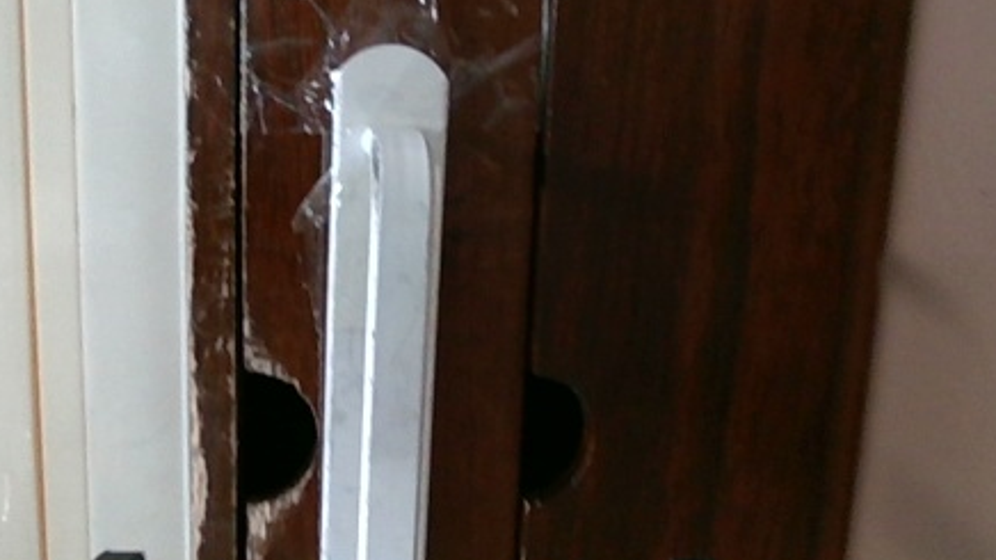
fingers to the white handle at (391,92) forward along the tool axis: 0.081 m
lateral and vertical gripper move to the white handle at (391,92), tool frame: 0.007 m left, 0.079 m up
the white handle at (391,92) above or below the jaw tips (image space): above
